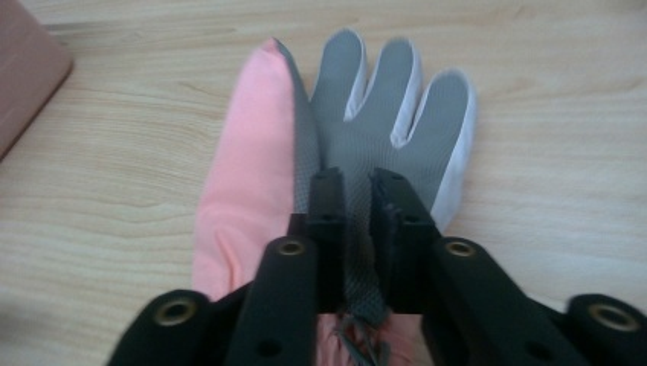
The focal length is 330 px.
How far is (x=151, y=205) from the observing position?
189 millimetres

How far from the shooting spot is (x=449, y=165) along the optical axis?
0.124 m

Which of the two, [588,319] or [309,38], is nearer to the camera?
[588,319]

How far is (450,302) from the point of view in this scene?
6.0cm

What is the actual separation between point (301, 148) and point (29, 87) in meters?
0.250

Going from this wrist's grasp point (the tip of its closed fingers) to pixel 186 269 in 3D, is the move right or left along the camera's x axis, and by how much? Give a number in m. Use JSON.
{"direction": "left", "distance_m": 0.076}

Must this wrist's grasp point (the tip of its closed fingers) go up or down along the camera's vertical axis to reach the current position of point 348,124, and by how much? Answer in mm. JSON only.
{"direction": "up", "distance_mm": 34}

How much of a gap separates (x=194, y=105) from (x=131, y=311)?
5.21 inches

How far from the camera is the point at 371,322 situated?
3.53 inches

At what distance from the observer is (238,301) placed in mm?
66

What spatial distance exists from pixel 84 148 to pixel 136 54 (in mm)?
96

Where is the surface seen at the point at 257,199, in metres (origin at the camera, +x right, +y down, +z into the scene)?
(-0.030, 0.007, 0.150)

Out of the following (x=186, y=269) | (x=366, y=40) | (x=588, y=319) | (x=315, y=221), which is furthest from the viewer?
(x=366, y=40)

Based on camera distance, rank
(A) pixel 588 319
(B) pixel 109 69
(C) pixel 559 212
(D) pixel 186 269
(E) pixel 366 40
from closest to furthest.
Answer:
(A) pixel 588 319 → (C) pixel 559 212 → (D) pixel 186 269 → (E) pixel 366 40 → (B) pixel 109 69

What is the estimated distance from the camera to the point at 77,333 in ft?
0.523

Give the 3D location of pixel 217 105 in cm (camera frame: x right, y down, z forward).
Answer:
(-7.0, -5.1, 22.0)

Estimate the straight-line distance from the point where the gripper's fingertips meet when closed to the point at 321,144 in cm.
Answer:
4.5

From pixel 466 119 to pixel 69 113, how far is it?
0.918 feet

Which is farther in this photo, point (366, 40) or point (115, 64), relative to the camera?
point (115, 64)

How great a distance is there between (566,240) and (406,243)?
99 millimetres

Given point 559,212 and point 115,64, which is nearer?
point 559,212

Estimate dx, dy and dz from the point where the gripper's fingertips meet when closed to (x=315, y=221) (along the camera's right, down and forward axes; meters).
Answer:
(-0.011, 0.003, -0.035)

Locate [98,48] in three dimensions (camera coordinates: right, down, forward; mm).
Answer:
(-200, -120, 293)

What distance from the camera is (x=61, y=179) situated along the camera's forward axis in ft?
0.709

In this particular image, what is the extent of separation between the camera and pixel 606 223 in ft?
0.440

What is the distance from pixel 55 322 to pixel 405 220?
0.612 ft

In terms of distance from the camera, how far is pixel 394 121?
0.147 meters
